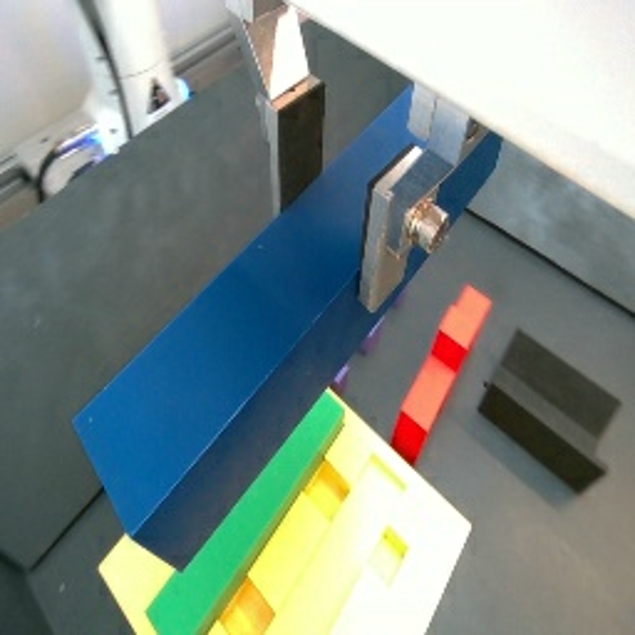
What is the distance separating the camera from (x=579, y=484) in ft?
1.310

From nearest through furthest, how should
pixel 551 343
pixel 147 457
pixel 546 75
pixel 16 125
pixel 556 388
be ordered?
pixel 546 75, pixel 147 457, pixel 556 388, pixel 551 343, pixel 16 125

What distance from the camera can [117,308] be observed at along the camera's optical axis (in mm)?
415

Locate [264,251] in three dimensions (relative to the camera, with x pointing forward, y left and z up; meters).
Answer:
(0.157, 0.019, 0.021)

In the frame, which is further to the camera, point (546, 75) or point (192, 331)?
point (192, 331)

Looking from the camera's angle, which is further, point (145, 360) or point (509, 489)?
point (509, 489)

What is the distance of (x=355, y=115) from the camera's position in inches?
24.13

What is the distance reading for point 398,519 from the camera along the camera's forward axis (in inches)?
13.54

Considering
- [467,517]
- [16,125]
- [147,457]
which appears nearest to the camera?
[147,457]

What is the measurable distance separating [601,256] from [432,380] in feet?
1.049

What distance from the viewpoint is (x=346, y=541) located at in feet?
1.118

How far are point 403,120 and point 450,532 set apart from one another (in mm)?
270

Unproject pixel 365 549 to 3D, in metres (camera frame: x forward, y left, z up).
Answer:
(0.338, -0.049, -0.150)

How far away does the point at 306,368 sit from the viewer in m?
0.151

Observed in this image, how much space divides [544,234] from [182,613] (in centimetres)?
57.1

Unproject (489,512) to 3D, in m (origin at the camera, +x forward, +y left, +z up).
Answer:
(0.398, -0.186, -0.149)

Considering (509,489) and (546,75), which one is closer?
(546,75)

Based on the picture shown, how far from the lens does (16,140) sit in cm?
72.1

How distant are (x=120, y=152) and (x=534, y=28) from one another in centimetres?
44.4

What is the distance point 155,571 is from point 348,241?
0.286 metres

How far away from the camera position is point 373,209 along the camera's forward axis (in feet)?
0.422

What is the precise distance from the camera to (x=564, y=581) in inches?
14.50

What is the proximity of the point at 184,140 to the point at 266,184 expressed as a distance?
0.368 ft
